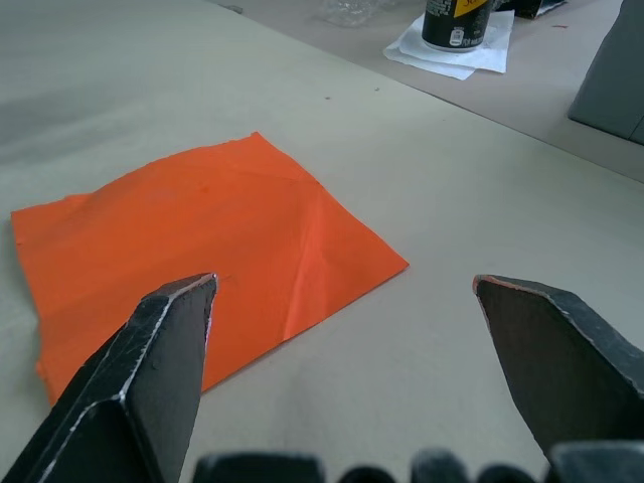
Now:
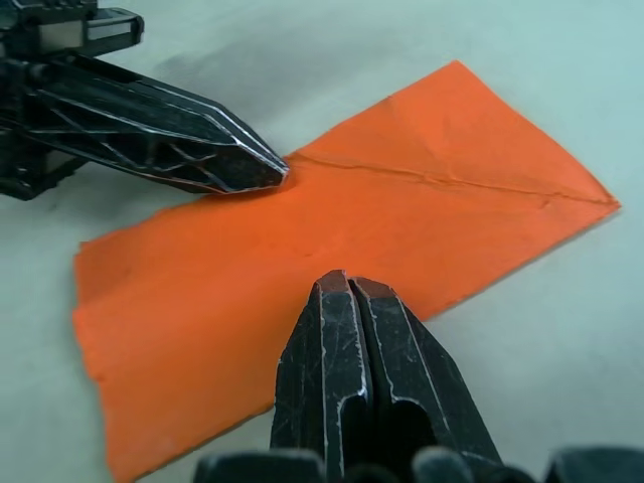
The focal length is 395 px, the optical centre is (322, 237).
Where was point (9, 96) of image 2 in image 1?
out of view
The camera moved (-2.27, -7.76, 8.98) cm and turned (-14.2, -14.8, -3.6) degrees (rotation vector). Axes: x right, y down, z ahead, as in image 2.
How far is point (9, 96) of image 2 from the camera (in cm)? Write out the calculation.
Match in image 1: out of view, so can't triangulate
Estimated depth ~ 10.4 cm
